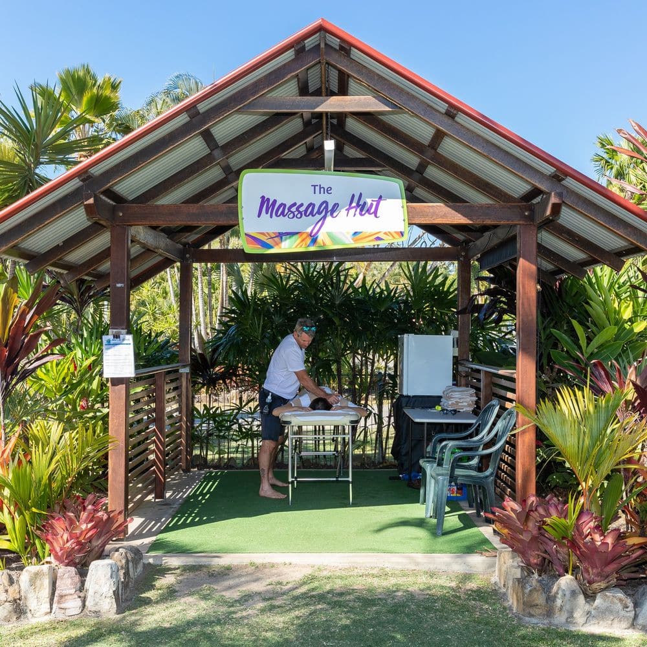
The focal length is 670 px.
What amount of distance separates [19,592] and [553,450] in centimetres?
448

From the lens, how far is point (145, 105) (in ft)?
94.7

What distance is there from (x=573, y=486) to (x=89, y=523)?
417 cm

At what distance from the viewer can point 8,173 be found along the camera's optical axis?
7.19 m

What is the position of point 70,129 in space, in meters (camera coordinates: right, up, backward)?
(-2.85, 2.19, -7.55)

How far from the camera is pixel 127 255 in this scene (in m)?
5.39

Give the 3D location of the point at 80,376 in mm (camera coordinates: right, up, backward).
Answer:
(-2237, -486, -6156)

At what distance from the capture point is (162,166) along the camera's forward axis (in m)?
5.50

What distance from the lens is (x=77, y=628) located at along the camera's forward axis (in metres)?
3.75

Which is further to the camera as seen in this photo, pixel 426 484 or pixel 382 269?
pixel 382 269

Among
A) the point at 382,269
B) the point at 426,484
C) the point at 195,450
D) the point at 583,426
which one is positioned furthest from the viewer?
the point at 382,269

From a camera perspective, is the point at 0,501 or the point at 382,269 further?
the point at 382,269

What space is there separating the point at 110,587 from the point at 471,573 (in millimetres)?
2379

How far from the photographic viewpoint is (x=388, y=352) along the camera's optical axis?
8586mm

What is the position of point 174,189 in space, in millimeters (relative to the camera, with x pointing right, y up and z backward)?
(-1323, 1191, -5930)

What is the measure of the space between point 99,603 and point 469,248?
217 inches

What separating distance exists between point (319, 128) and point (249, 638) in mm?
4847

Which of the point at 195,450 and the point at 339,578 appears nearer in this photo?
the point at 339,578

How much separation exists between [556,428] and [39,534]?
3321 millimetres

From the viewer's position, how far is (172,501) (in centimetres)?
645

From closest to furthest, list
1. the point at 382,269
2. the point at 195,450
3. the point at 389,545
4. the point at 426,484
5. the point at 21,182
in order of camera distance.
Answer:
the point at 389,545 < the point at 426,484 < the point at 21,182 < the point at 195,450 < the point at 382,269

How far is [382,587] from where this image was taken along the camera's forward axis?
4324 mm

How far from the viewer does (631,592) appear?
401 cm
